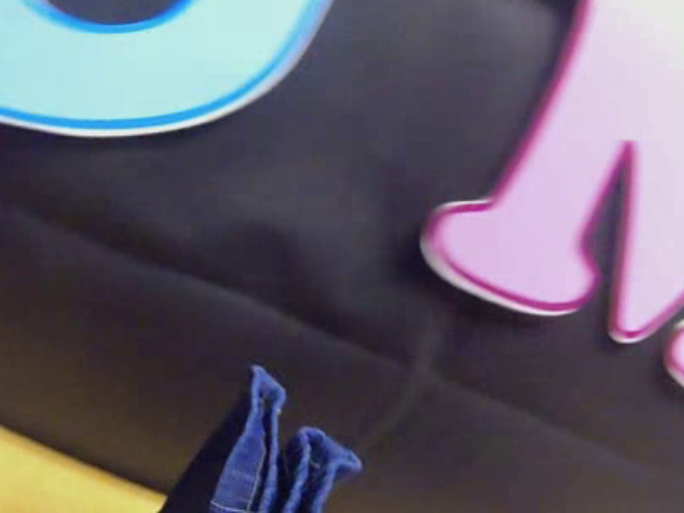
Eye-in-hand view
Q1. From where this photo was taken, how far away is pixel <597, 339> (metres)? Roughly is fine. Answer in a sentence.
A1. Pixel <597, 339> sits about 0.31 metres away.

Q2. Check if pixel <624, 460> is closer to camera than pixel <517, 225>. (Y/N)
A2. N

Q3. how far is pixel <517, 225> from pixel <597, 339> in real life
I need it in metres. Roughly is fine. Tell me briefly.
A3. ~0.10 metres

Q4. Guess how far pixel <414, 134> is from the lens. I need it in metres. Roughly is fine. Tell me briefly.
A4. 0.27 metres.

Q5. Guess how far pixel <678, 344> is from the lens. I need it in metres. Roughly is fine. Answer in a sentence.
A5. Its depth is about 0.31 metres.

